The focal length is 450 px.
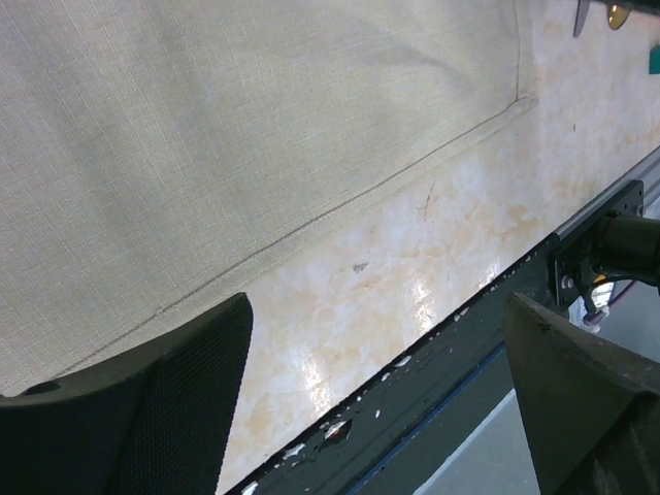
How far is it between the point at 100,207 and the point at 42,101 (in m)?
0.041

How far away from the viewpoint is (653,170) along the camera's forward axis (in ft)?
1.676

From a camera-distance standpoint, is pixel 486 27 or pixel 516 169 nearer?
pixel 486 27

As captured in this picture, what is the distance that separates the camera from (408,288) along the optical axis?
29.8 cm

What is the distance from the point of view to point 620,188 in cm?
46.2

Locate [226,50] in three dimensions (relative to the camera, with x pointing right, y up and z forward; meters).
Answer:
(-0.044, 0.085, 0.197)

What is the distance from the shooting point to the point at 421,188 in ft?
0.933

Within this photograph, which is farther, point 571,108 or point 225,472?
point 571,108

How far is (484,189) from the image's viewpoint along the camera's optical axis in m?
0.323

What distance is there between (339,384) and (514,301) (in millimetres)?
170

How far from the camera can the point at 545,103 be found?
13.60 inches

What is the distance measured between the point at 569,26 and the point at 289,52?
267 mm

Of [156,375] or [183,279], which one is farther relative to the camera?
[183,279]

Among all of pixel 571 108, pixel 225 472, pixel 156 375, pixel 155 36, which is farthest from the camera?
pixel 571 108

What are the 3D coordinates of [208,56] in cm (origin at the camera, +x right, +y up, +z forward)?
(-5.1, 8.1, 19.4)

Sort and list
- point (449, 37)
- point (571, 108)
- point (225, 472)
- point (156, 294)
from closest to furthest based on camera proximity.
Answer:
point (156, 294) → point (225, 472) → point (449, 37) → point (571, 108)

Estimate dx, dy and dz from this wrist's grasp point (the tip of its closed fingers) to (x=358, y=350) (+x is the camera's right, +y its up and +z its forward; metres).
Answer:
(0.002, -0.046, 0.135)

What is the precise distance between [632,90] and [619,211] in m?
0.129

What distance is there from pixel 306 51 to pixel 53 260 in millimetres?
142

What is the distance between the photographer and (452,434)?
356mm

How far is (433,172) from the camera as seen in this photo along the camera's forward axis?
287mm

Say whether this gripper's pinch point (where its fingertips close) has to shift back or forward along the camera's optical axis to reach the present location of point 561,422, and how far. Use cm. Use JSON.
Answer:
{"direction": "back", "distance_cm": 5.2}

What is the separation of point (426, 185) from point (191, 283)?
0.157 m

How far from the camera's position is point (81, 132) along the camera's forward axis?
6.87 inches

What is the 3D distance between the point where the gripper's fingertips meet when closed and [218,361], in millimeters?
54

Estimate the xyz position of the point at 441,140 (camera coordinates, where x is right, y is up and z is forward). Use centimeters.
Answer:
(7.4, 7.0, 28.6)

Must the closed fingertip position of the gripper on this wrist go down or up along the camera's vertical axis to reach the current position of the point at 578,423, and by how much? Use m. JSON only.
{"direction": "down", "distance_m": 0.018}
